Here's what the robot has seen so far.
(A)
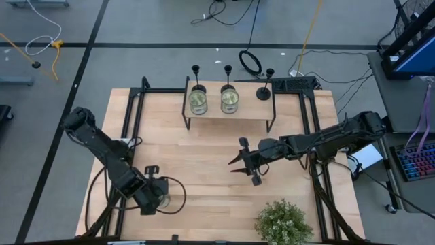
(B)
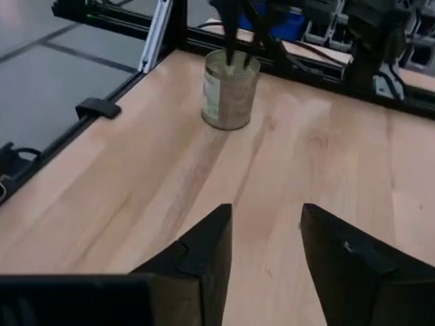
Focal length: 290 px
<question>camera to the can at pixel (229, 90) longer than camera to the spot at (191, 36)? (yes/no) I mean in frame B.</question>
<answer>No.</answer>
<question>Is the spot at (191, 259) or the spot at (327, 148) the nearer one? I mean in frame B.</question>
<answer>The spot at (191, 259).</answer>
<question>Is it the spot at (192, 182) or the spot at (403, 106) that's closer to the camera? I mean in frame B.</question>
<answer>The spot at (192, 182).</answer>
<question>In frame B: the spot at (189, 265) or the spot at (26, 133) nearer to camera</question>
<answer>The spot at (189, 265).</answer>
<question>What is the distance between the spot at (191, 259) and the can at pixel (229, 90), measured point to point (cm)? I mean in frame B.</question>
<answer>35.0 cm.</answer>
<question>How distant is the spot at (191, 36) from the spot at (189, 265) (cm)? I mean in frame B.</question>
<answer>62.4 cm.</answer>
